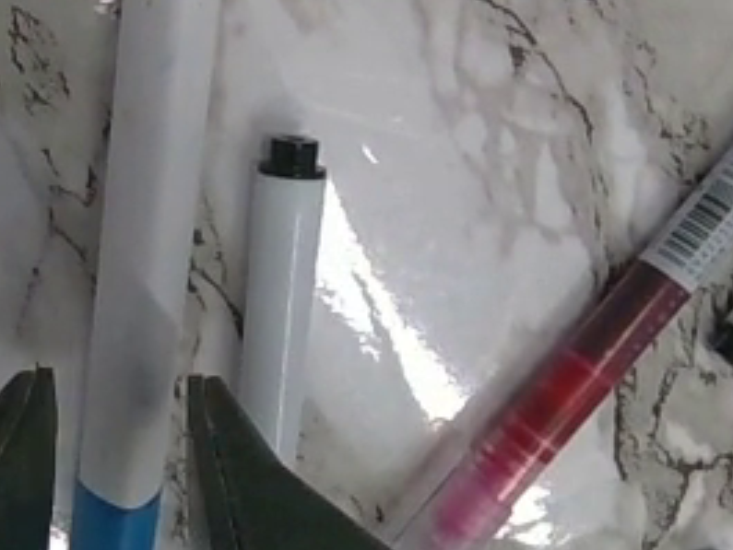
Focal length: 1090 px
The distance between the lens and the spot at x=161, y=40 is 140 mm.
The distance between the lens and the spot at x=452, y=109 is 165 mm.
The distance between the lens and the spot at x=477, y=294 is 175 mm.
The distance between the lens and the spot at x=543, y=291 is 179 mm.
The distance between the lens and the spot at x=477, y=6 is 161 mm.
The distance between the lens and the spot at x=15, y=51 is 141 mm.
